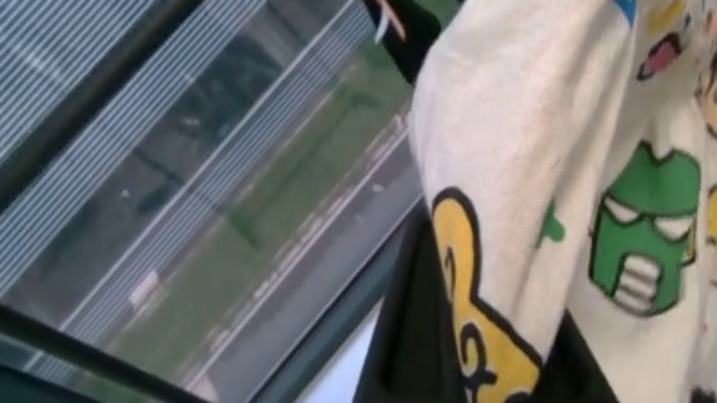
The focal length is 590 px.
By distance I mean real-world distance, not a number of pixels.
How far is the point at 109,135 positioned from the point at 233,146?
10.47 inches

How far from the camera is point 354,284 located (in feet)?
5.440

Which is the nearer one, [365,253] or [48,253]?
[48,253]

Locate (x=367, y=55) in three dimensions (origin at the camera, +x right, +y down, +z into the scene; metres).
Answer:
(0.023, -0.360, 1.490)

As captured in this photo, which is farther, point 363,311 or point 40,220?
point 363,311

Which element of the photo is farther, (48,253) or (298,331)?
(298,331)

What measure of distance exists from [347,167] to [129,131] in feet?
1.821

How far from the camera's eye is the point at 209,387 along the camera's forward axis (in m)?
1.558

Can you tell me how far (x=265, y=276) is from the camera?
153.2 cm

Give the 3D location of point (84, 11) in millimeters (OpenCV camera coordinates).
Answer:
(-475, -329, 1081)

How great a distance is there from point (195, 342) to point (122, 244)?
1.121 ft

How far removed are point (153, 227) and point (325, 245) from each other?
0.461 meters

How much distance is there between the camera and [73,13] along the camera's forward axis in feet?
3.517

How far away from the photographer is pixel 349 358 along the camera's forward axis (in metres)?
1.541

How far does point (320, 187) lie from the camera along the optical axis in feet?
5.027

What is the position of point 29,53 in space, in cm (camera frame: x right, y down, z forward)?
(-55.0, -24.7, 104.6)

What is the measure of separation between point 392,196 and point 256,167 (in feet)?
1.404

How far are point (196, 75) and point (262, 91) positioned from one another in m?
0.155

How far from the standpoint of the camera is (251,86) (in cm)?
133.3

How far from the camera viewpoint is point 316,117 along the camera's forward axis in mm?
1459

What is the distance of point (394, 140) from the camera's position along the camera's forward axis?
1.616 metres
